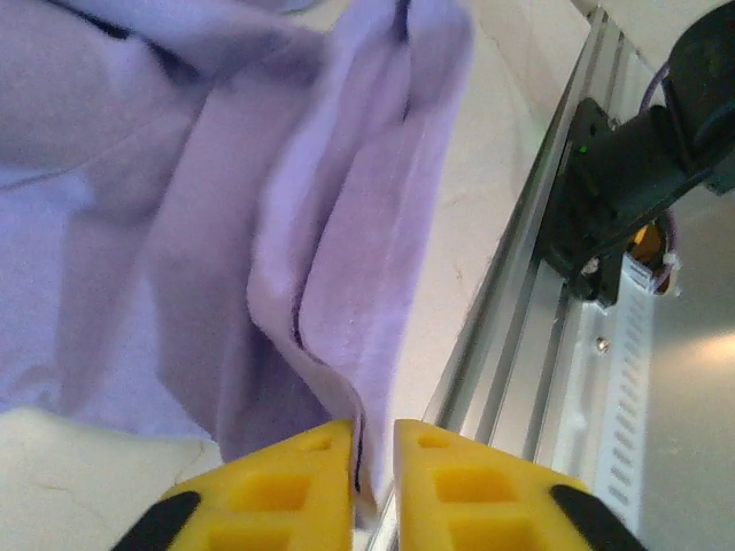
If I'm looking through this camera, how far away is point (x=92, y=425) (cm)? 13.2
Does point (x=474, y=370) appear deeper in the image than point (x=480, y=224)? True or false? False.
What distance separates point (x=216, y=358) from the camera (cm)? 14.3
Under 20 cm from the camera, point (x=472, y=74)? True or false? False.
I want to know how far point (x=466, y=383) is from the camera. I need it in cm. 21.6
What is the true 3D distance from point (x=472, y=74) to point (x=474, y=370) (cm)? 21.3
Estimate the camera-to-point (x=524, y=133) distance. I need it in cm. 32.7
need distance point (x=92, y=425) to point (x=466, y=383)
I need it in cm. 15.4
